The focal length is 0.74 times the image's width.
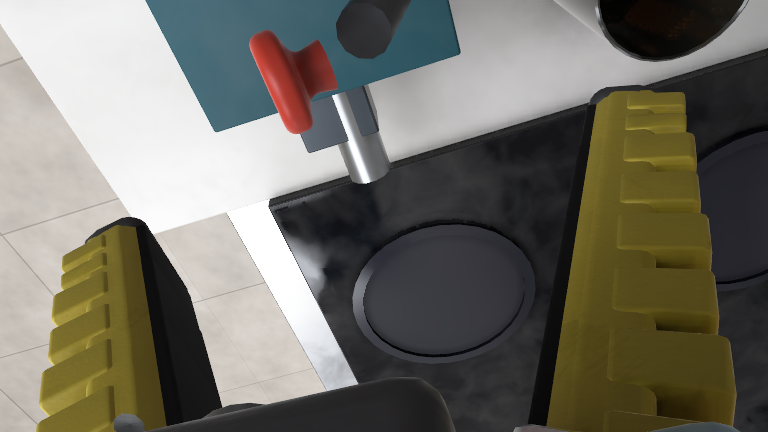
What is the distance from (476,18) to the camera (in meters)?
0.50

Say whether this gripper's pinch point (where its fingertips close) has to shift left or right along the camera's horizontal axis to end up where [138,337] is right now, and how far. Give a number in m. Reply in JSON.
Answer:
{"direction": "left", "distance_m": 0.040}

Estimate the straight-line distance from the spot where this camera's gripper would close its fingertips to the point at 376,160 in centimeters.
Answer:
32.3

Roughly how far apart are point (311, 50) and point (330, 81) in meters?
0.01

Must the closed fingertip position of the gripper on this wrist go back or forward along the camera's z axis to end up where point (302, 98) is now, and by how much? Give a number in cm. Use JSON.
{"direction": "forward", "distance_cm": 4.0}

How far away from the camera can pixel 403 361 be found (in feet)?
2.34

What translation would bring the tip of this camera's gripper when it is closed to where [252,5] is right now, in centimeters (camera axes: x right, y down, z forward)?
(-7.4, -12.1, 19.4)

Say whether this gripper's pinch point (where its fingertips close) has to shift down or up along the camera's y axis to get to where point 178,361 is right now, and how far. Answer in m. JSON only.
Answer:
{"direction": "down", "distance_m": 0.029}

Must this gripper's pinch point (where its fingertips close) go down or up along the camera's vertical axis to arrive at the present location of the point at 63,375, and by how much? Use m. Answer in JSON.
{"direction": "down", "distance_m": 0.030}

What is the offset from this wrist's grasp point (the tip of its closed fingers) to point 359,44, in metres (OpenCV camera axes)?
(-0.006, -0.063, 0.077)

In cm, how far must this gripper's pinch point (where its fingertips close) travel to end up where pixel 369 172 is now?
32.5

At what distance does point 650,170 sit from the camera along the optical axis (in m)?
0.10

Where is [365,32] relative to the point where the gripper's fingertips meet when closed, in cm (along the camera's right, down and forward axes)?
(-0.4, -6.6, 7.4)

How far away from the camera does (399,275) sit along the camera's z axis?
0.63m

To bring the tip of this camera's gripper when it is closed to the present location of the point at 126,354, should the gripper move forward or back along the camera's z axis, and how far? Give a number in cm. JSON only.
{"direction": "back", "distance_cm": 4.6}

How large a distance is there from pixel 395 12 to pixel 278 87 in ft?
0.23

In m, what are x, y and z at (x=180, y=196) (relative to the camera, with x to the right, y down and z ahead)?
(-0.206, -0.020, 0.577)

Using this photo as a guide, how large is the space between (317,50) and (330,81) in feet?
0.04

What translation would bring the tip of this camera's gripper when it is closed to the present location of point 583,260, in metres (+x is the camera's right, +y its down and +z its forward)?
(0.034, 0.010, -0.057)

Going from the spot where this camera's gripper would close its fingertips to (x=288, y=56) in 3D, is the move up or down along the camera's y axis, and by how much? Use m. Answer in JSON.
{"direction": "up", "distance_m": 0.048}
